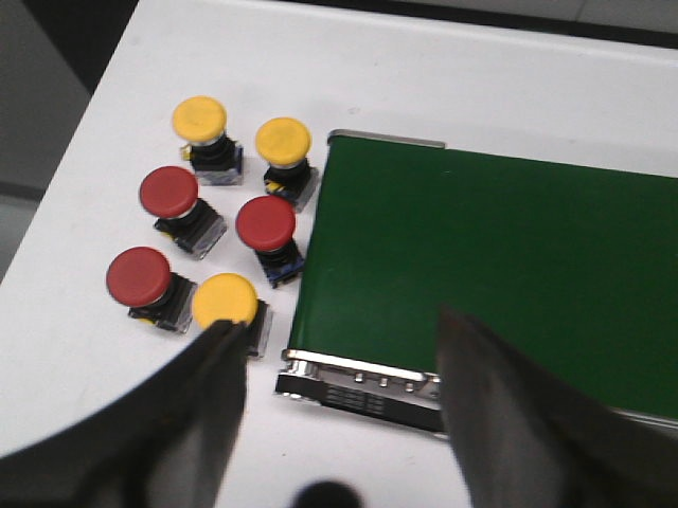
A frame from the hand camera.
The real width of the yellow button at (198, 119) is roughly 3.7 centimeters.
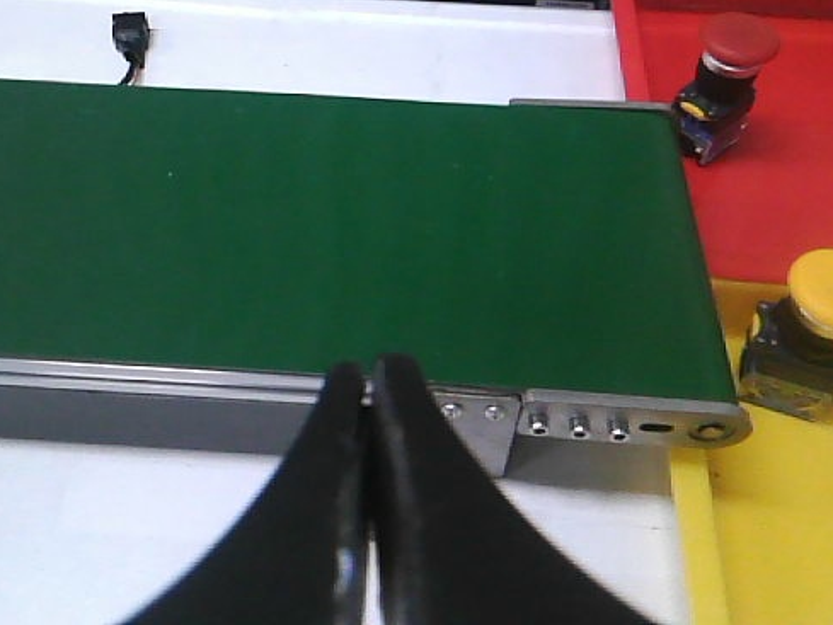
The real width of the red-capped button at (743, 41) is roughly 3.6 centimeters.
